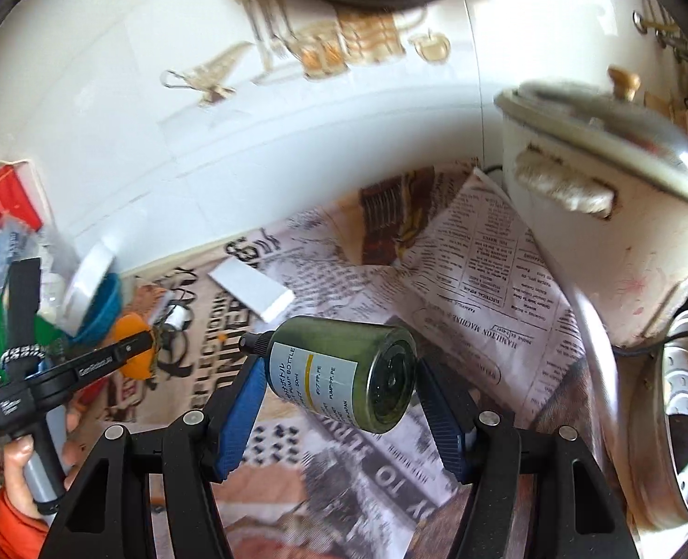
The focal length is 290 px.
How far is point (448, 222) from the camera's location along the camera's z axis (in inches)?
10.52

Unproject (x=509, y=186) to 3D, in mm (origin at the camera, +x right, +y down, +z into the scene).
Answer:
(144, -82, 210)

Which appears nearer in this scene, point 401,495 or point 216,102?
point 401,495

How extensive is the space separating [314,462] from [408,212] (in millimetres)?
333

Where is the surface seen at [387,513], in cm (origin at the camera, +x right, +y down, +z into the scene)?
(3.4, 17.8, 16.2)

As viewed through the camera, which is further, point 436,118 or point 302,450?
point 436,118

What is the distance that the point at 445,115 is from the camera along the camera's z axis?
315mm

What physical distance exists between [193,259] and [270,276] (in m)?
0.16

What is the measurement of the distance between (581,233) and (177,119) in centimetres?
45.3

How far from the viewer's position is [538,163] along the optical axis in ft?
0.48

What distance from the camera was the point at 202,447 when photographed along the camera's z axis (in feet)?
0.20

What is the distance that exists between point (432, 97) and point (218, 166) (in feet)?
0.99

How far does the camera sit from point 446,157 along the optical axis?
1.166 ft

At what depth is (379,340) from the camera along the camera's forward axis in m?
0.10

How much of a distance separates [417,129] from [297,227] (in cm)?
21.8

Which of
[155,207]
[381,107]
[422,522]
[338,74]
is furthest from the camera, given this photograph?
[155,207]

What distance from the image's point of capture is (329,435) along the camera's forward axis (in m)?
0.22

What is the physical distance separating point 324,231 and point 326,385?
333 millimetres

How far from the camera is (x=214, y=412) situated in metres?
0.07

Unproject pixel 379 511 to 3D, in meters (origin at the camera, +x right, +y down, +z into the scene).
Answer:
(0.028, 0.178, 0.165)

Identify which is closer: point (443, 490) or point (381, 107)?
point (443, 490)

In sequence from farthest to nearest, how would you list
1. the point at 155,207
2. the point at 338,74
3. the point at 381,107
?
1. the point at 155,207
2. the point at 381,107
3. the point at 338,74

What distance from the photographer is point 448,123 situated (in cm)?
32.2
